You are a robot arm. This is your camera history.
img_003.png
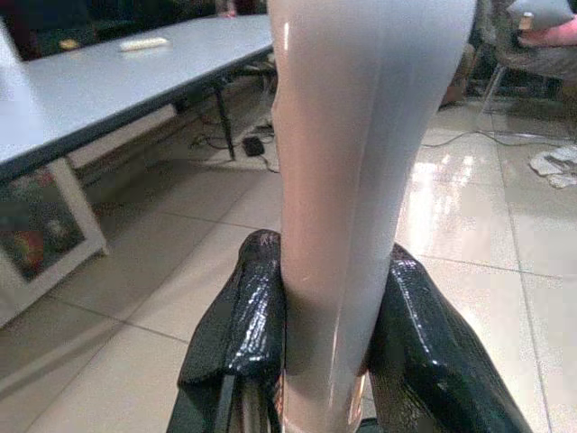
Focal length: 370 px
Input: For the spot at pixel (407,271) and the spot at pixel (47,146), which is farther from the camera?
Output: spot at pixel (47,146)
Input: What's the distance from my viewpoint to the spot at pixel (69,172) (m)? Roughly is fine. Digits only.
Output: 1.10
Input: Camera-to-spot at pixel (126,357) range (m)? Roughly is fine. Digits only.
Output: 0.91
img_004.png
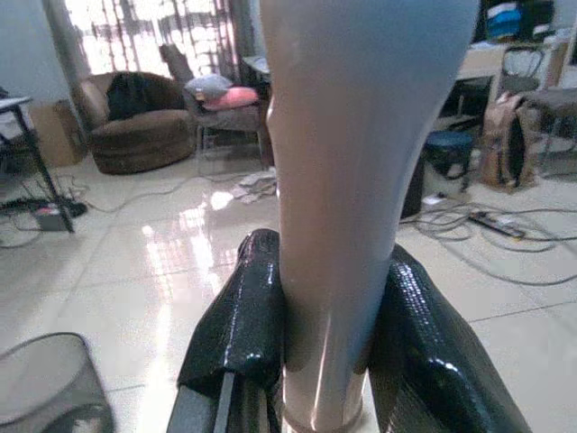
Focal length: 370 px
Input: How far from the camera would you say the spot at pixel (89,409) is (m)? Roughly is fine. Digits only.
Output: 0.78
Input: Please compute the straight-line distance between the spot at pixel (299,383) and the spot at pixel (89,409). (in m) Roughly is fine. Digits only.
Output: 0.90
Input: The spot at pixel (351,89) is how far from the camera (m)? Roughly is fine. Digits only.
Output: 0.06
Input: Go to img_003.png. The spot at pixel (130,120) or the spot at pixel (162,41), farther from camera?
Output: spot at pixel (162,41)
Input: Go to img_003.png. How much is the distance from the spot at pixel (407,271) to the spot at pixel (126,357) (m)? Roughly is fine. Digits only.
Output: 0.99
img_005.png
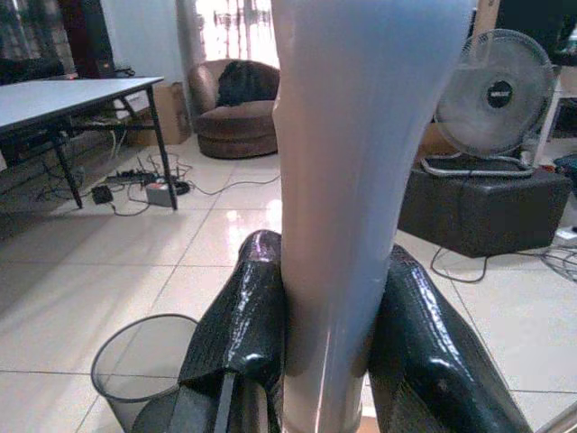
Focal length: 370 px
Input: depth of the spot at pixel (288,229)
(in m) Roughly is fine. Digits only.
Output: 0.06
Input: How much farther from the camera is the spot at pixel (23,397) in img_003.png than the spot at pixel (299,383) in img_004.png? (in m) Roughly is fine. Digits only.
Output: 0.77
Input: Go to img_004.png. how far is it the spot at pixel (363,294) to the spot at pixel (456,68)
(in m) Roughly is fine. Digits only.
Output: 0.04
